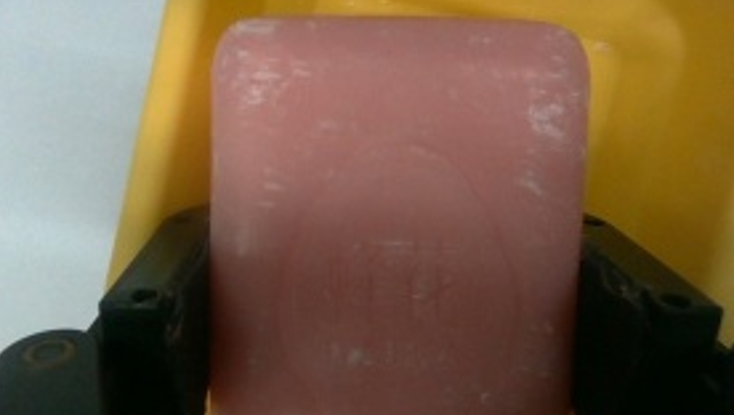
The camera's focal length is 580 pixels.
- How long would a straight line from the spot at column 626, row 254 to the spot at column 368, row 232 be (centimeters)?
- around 3.6 centimeters
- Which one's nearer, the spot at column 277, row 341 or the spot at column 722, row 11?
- the spot at column 277, row 341
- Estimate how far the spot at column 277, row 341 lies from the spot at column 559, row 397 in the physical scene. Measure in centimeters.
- around 3.6 centimeters
